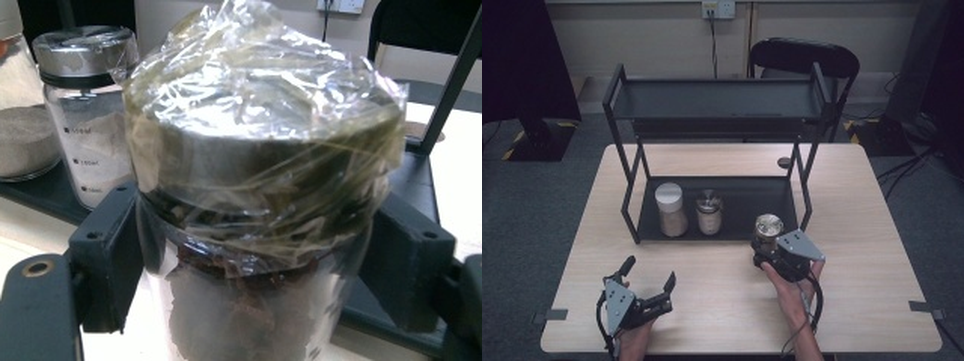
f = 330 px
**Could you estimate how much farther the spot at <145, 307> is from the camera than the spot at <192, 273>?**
0.134m

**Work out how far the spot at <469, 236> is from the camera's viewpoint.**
0.306m

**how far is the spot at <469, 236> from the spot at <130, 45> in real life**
0.323m

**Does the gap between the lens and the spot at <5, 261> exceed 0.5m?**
No

